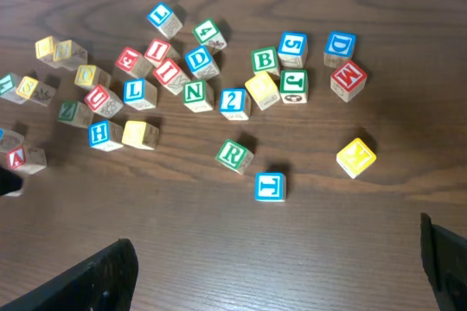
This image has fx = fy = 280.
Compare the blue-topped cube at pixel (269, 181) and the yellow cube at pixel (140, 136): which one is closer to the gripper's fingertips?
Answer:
The blue-topped cube
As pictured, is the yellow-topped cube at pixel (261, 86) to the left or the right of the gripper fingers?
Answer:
Left
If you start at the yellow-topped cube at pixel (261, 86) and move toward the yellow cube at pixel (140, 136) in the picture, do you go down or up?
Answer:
Down
